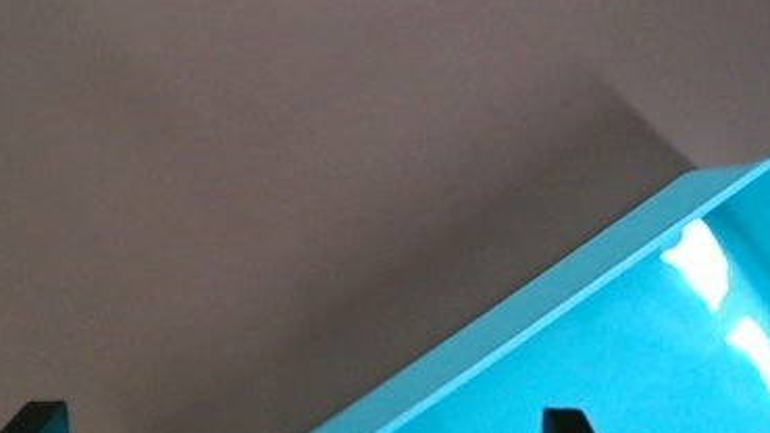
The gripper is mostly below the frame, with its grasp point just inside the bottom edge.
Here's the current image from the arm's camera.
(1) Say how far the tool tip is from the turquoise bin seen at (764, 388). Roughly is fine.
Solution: 37 cm
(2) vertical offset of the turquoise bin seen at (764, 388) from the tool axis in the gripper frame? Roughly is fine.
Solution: down 11 cm
